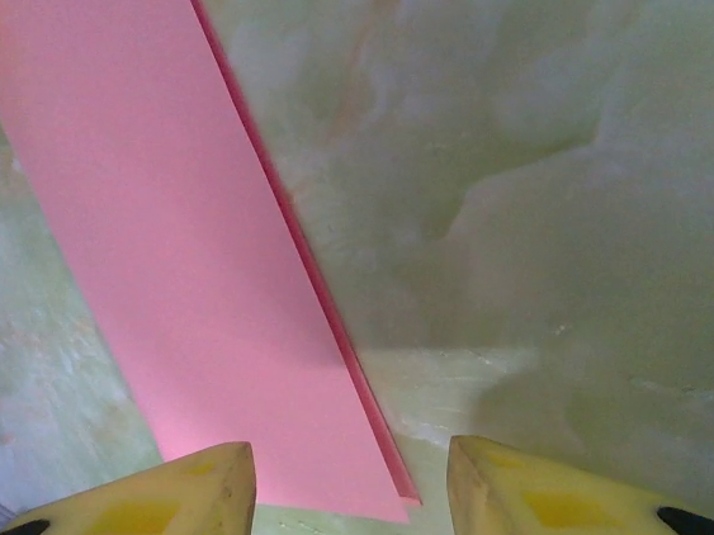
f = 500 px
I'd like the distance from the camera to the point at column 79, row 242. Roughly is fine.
15 cm or so.
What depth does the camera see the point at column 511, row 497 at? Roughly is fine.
Maybe 7 cm.
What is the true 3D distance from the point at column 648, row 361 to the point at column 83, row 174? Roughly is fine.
Around 14 cm.
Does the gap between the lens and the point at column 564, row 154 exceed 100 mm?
no
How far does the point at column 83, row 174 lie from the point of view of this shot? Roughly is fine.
It's roughly 14 cm from the lens.
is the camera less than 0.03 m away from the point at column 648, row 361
no
